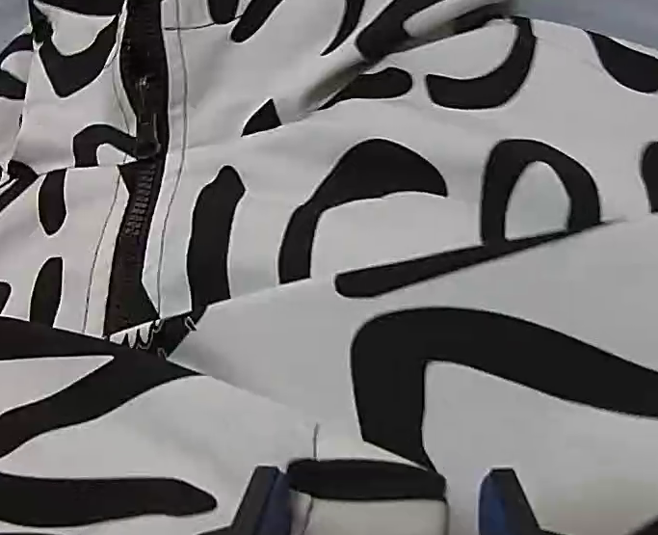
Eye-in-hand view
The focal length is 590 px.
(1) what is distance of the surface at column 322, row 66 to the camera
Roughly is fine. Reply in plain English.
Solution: The surface at column 322, row 66 appears at a camera distance of 8 inches.
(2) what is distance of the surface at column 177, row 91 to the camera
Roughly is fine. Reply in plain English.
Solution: The surface at column 177, row 91 appears at a camera distance of 9 inches.
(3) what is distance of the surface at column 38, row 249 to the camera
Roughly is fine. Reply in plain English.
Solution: The surface at column 38, row 249 appears at a camera distance of 8 inches.
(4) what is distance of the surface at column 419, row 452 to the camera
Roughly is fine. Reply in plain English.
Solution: The surface at column 419, row 452 appears at a camera distance of 5 inches.
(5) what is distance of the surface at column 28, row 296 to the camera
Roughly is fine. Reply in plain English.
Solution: The surface at column 28, row 296 appears at a camera distance of 7 inches.
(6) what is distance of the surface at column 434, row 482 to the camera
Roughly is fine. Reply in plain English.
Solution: The surface at column 434, row 482 appears at a camera distance of 4 inches.
